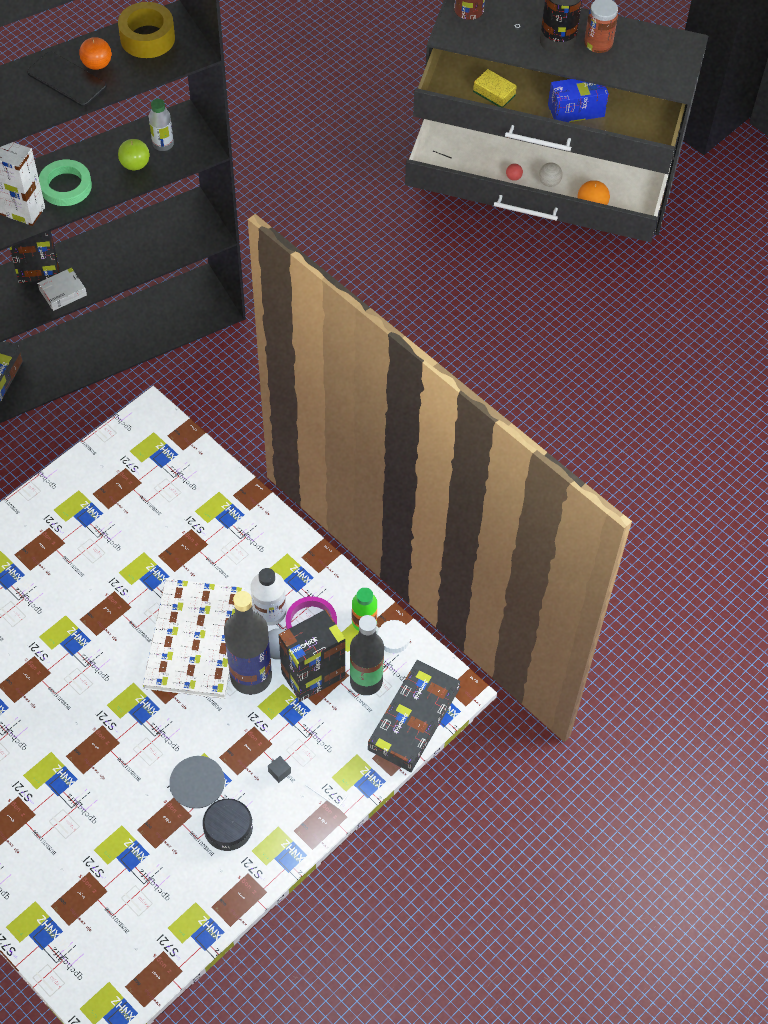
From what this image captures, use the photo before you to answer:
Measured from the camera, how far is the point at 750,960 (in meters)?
3.55

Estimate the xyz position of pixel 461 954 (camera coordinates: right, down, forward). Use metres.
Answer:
(0.161, 0.917, 3.548)

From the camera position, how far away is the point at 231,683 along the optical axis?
3099 mm

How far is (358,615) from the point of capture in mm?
3104

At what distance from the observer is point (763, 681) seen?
3.88 m

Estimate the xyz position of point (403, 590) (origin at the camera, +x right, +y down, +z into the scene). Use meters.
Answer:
(0.045, 0.180, 3.933)

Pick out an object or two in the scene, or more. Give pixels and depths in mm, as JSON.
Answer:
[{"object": "coaster", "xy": [197, 782], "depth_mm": 2997}, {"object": "bottle", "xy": [363, 606], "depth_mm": 3085}]

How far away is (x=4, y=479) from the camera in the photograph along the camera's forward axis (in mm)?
4110

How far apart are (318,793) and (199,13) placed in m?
1.67

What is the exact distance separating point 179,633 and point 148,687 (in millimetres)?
115

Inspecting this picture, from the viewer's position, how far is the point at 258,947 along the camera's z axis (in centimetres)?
354.7

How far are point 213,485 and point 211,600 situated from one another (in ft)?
0.85

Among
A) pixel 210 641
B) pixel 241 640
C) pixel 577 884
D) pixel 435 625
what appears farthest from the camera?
pixel 435 625

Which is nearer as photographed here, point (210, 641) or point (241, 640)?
point (241, 640)

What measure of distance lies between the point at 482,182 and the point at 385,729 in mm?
1737

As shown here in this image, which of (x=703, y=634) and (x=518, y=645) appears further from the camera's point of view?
(x=703, y=634)

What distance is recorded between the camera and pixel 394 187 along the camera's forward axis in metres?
4.60

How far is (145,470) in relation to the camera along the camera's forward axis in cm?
332.5
